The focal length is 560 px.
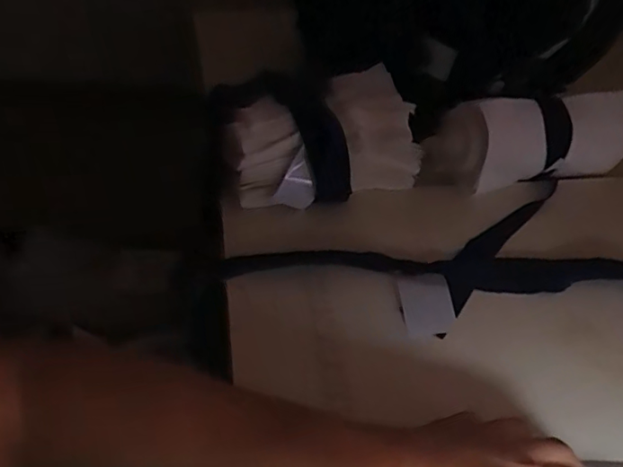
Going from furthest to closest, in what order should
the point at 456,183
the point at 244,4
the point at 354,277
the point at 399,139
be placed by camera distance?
the point at 244,4 > the point at 456,183 > the point at 399,139 > the point at 354,277

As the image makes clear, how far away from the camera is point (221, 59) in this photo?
34.03 inches

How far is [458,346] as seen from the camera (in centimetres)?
44.6

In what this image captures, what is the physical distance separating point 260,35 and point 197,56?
0.10 m

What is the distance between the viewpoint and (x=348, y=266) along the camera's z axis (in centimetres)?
49.0

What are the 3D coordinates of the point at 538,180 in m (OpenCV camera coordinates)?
(0.244, -0.056, 0.600)

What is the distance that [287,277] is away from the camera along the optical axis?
48.1 cm

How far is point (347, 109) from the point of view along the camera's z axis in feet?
1.76

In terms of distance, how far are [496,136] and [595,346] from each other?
21.7cm

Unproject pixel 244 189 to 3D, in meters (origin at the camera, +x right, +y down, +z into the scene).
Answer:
(-0.062, -0.041, 0.521)

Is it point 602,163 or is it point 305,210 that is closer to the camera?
point 305,210

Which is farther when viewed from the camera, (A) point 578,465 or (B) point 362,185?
(B) point 362,185

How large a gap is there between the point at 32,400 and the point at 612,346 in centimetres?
42.5

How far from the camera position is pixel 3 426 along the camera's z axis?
0.28m

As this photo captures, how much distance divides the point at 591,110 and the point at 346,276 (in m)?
0.32

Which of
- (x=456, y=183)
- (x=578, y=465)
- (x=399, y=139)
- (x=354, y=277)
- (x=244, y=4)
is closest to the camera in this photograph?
(x=578, y=465)

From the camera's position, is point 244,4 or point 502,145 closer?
point 502,145

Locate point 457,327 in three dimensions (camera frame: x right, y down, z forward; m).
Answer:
(0.119, 0.077, 0.458)

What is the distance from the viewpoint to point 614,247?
0.56 m

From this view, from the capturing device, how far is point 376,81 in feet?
1.88

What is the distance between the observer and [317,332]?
0.45 metres

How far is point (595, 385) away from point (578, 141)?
0.866 feet

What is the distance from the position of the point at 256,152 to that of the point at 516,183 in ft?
0.92
